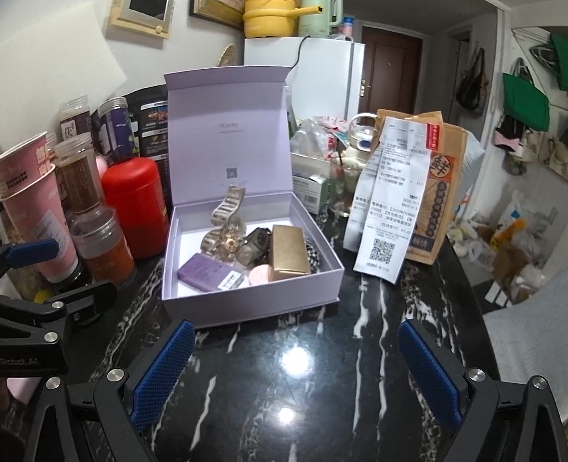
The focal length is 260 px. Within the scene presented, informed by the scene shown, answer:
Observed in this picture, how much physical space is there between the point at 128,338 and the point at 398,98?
13.454 ft

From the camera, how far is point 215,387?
0.230m

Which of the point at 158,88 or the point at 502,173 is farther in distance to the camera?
the point at 502,173

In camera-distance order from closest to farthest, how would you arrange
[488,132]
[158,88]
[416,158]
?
[416,158] < [158,88] < [488,132]

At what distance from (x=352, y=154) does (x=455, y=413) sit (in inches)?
21.96

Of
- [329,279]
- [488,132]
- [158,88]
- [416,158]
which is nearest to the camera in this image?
[329,279]

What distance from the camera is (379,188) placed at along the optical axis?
369 mm

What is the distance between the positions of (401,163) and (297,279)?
235 mm

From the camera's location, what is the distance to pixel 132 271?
35.2 cm

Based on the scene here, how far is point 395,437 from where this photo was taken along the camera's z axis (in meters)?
0.177

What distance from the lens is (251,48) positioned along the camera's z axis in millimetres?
900

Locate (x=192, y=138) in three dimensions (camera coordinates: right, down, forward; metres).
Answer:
(-0.165, -0.166, 0.420)

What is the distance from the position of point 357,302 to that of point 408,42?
4.048m

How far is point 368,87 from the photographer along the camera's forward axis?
326.7 cm

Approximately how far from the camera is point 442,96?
2459mm

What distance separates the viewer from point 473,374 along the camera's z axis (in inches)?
2.28

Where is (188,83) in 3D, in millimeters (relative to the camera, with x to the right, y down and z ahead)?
(-176, -270, 389)

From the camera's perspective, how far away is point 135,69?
477mm

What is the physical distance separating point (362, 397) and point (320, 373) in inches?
2.16

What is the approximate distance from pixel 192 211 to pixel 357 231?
28.7 cm

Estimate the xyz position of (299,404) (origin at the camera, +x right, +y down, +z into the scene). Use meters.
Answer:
(0.014, 0.176, 0.219)

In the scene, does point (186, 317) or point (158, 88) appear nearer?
point (186, 317)

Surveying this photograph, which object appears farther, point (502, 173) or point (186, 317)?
point (502, 173)
